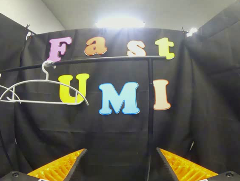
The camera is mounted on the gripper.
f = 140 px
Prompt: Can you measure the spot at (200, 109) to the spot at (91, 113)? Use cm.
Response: About 87.6 cm.

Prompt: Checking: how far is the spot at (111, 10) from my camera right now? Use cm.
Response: About 241.7 cm.

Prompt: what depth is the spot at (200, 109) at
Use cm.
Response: About 91.5 cm.

